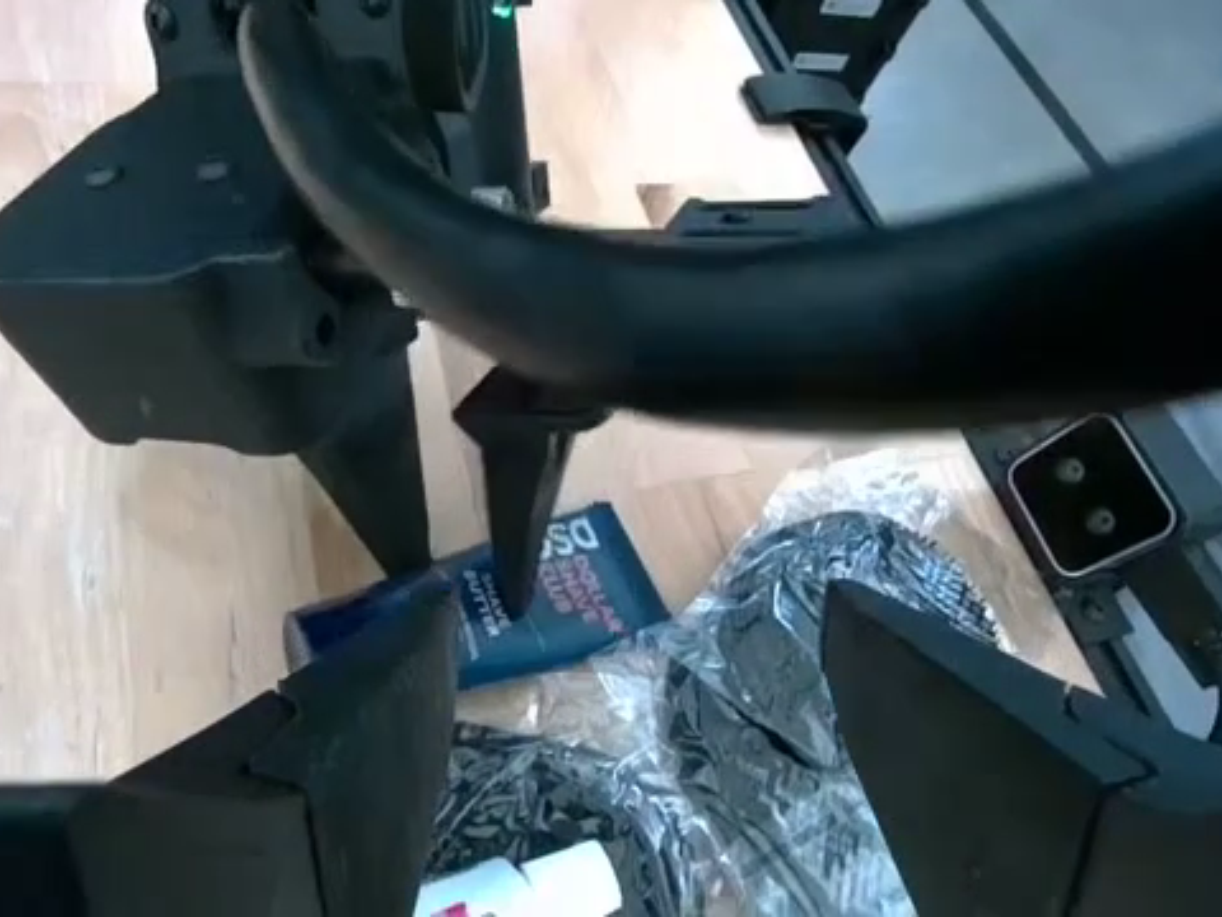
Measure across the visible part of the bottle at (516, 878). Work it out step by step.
Real span ≈ 3.9 cm
Edges: (444, 878), (617, 878)
Apparent span = 617 - 444 = 173 px
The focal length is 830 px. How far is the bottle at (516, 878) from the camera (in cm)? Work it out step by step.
Distance = focal length * real span / apparent span = 830 * 3.9 / 173 = 18.7 cm
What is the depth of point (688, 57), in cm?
38.0
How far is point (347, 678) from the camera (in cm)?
7.7
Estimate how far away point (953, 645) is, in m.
0.08
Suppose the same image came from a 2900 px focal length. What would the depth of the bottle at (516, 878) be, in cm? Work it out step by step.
Distance = focal length * real span / apparent span = 2900 * 3.9 / 173 = 65.4 cm
